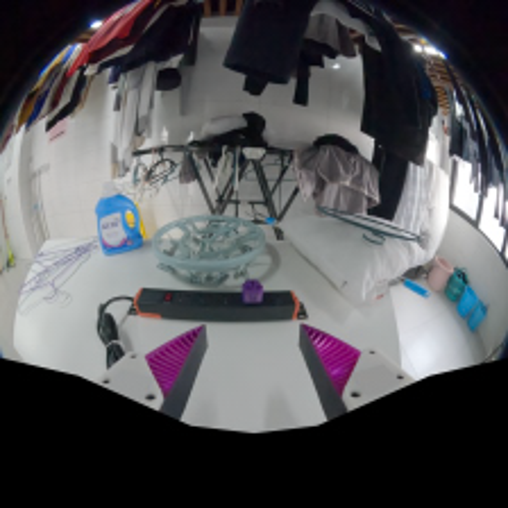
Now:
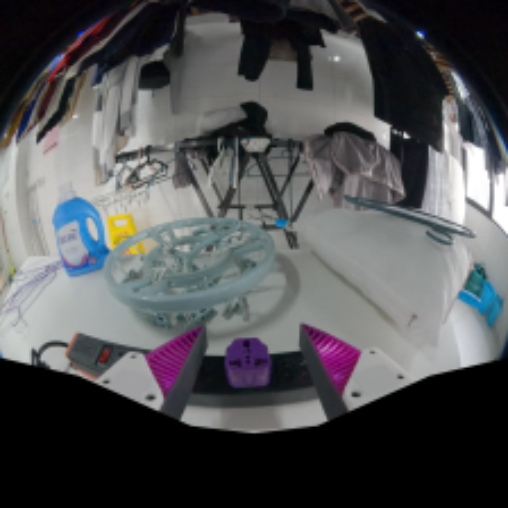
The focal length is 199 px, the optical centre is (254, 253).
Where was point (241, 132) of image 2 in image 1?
[242, 141]
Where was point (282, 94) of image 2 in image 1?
[280, 103]
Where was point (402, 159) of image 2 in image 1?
[381, 170]
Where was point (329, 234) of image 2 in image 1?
[300, 232]
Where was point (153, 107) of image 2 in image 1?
[161, 106]
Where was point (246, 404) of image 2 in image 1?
[249, 318]
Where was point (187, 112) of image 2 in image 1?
[193, 114]
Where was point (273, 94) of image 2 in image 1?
[272, 102]
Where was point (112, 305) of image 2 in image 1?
[154, 272]
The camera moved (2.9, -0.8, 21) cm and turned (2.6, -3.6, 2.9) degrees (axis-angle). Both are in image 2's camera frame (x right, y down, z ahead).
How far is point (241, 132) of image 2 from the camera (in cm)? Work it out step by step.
Match in image 1: (242, 141)
Lens distortion: too large to triangulate
Depth: about 82.4 cm
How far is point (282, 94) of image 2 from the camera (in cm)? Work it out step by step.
Match in image 1: (280, 103)
Lens distortion: too large to triangulate
Depth: about 109.0 cm
